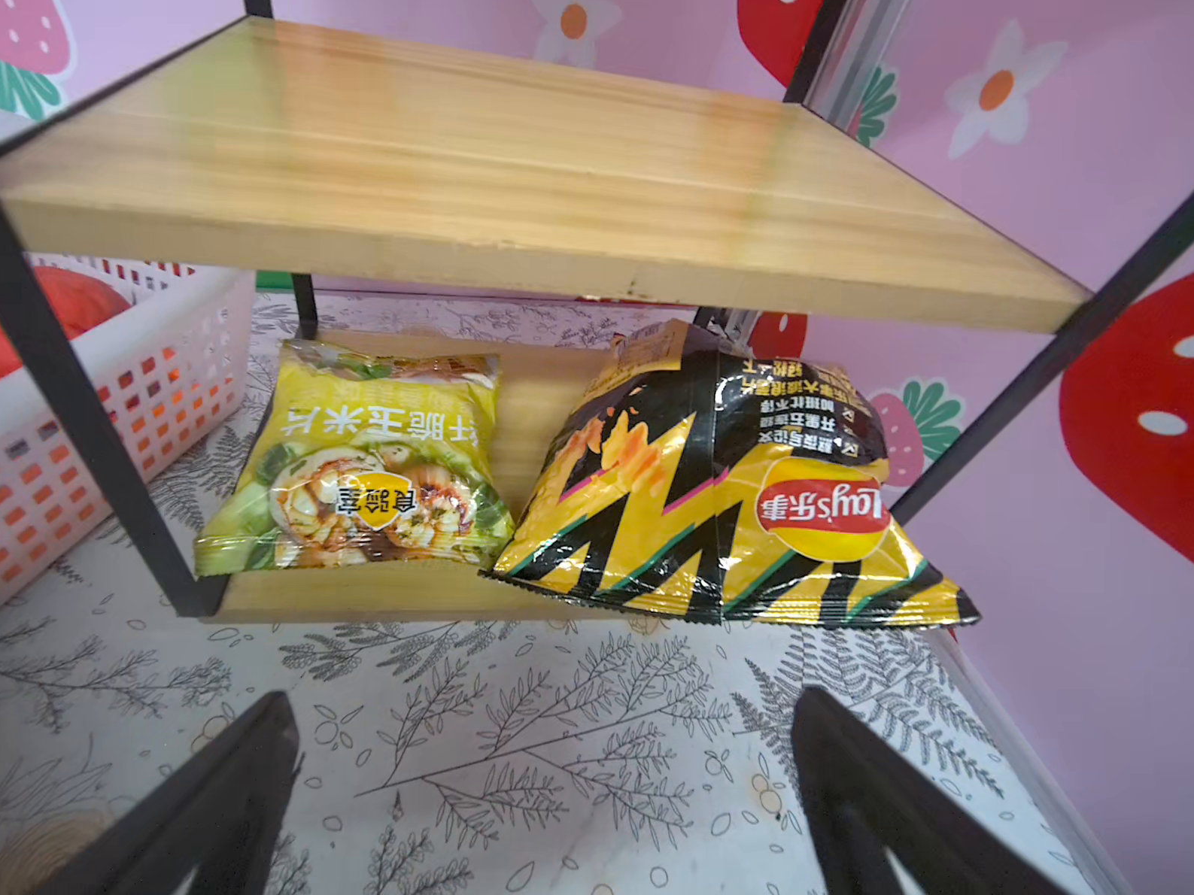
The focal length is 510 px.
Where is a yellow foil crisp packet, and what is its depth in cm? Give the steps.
Location: (710, 511)
Edge pixels: (730, 618), (769, 361)
Size in the image = √((769 - 730)² + (618 - 361)²) = 260 px
Actual size ≈ 10.7 cm
Distance = focal length × actual size / size in the image = 510 × 10.7 / 260 = 21.0 cm
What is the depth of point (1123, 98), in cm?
23.3
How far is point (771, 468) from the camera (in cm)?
20.6
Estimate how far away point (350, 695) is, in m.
0.21
